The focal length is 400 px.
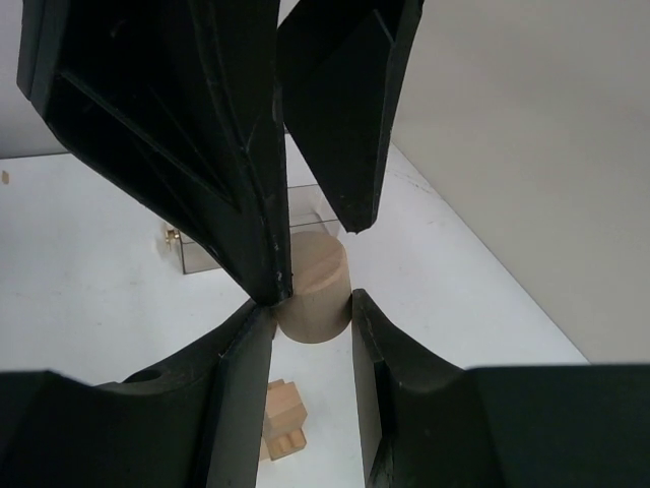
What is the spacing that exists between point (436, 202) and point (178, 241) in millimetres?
452

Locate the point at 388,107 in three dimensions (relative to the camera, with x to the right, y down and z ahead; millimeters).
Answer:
(20, -46, 133)

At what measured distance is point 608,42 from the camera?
17.66 inches

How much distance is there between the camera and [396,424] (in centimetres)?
5.2

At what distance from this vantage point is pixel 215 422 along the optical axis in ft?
0.24

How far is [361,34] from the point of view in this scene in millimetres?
122

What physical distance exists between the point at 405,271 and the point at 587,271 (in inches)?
9.47

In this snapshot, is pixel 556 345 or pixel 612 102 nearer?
pixel 612 102

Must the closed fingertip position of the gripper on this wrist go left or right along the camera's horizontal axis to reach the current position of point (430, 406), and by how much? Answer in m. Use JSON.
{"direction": "right", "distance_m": 0.017}

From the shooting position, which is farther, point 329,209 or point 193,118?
point 329,209

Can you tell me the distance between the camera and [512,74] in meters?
0.56

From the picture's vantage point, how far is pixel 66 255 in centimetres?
50.2

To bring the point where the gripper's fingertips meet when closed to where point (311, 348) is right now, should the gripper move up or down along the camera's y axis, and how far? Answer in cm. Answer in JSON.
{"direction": "down", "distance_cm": 10.3}

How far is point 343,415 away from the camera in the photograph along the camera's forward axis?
17.20 inches

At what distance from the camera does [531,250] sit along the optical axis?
1.972ft

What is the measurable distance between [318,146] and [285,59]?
32 mm

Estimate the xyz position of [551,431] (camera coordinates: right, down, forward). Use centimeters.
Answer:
(1.8, 1.4, 3.1)

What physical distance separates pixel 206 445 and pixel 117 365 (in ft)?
1.38

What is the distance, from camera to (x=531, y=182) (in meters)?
0.57

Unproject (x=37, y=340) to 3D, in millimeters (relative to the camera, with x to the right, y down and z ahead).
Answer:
(-310, 100, 425)

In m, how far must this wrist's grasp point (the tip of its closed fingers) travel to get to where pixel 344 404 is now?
0.34

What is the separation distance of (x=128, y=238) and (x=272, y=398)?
1.137ft

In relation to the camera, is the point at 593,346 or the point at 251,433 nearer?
the point at 251,433

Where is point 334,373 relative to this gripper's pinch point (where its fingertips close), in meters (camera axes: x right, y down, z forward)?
(0.014, 0.129, 0.319)

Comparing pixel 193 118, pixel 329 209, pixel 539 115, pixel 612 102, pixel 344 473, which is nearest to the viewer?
pixel 193 118

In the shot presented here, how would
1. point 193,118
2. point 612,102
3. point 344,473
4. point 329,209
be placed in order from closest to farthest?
point 193,118, point 344,473, point 612,102, point 329,209

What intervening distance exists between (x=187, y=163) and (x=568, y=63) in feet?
1.82
